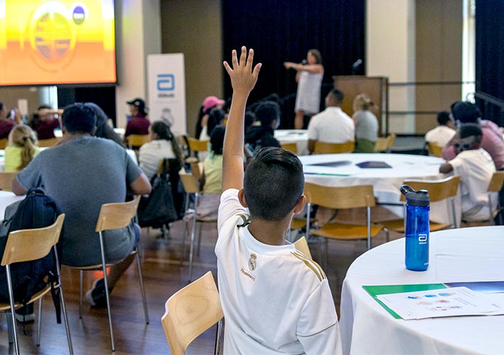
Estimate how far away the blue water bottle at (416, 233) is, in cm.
201.8
